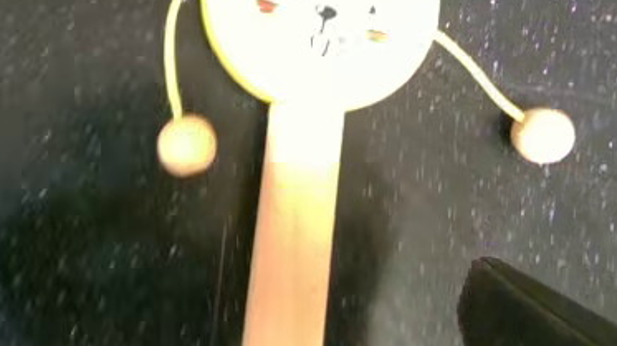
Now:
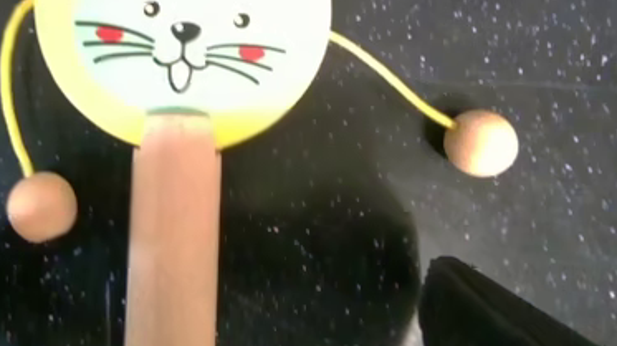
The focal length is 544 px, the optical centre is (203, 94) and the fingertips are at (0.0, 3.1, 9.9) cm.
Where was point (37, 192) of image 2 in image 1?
[189, 133]
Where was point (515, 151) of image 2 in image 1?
[569, 143]
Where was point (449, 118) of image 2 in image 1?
[521, 113]
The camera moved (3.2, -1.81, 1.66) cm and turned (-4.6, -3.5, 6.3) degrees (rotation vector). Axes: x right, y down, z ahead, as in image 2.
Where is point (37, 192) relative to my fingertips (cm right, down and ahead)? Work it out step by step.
Match in image 1: (189, 133)
Lens distortion: small
Without the rotation = (189, 133) rotated by (4.6, 3.5, -6.3) degrees = (224, 89)
Parallax in x = 224 - 37 = 187 px
Pixels from centre = 224 - 203 = 21 px
Depth = (focal length × move right - pixels from centre × move ahead) / parallax = (544 × 3.2 - 21 × 1.66) / 187 = (1740.8 - 34.86) / 187 = 1705.94 / 187 = 9.1 cm
Right of the camera = (x - centre x) × depth / focal length = (37 - 203) × 9.1 / 544 = -2.8 cm
Down from the camera = (y - centre y) × depth / focal length = (192 - 94) × 9.1 / 544 = 1.6 cm
From the fingertips = (right, down, depth) - fingertips = (-2.8, 1.6, 9.1) - (0.0, 3.1, 9.9) = (-2.8, -1.5, -0.8) cm
Between the fingers? maybe
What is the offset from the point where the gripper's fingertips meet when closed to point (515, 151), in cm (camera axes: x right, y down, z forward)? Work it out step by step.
Match in image 1: (569, 143)
Lens distortion: small
Without the rotation = (569, 143) rotated by (4.6, 3.5, -6.3) degrees = (620, 56)
Parallax in x = 620 - 515 = 105 px
Pixels from centre = 620 - 203 = 417 px
Depth = (focal length × move right - pixels from centre × move ahead) / parallax = (544 × 3.2 - 417 × 1.66) / 105 = (1740.8 - 692.22) / 105 = 1048.58 / 105 = 10.0 cm
Right of the camera = (x - centre x) × depth / focal length = (515 - 203) × 10.0 / 544 = 5.7 cm
Down from the camera = (y - centre y) × depth / focal length = (151 - 94) × 10.0 / 544 = 1.0 cm
From the fingertips = (right, down, depth) - fingertips = (5.7, 1.0, 10.0) - (0.0, 3.1, 9.9) = (5.7, -2.1, 0.1) cm
Between the fingers? no
